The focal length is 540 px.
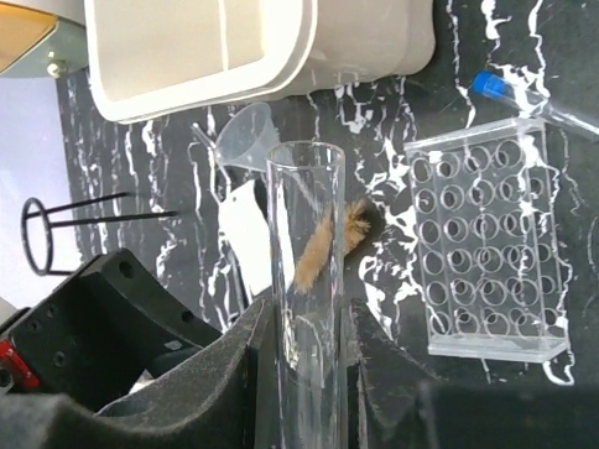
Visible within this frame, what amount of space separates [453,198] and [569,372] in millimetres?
127

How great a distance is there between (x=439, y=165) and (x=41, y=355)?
258mm

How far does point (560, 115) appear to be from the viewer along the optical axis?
0.954ft

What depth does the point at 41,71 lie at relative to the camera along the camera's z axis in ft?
2.258

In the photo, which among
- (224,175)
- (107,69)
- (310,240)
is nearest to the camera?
(310,240)

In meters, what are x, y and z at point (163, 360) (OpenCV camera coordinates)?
(-0.054, 0.055, 0.220)

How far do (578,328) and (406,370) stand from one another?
250 mm

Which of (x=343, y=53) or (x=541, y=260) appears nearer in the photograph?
(x=343, y=53)

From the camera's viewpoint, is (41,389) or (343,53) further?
(343,53)

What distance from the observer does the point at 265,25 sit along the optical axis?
45.4 centimetres

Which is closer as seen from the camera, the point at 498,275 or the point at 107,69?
the point at 498,275

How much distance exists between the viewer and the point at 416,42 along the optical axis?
1.060ft

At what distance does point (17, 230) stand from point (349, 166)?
1.989 feet

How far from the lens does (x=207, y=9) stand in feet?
1.415

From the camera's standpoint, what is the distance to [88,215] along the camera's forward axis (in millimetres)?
780

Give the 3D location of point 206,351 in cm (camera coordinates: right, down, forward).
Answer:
(-1.7, 2.4, 10.1)

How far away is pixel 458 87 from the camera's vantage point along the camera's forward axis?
337 millimetres

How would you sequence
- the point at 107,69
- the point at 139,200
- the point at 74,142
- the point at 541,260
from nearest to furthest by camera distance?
1. the point at 541,260
2. the point at 107,69
3. the point at 139,200
4. the point at 74,142

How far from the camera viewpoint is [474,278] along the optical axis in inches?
13.38

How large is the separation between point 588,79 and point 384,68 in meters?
0.111

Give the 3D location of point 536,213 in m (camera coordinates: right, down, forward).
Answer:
(0.140, -0.007, 0.306)

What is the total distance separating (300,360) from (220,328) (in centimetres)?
45.3

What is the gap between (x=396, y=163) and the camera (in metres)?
0.378
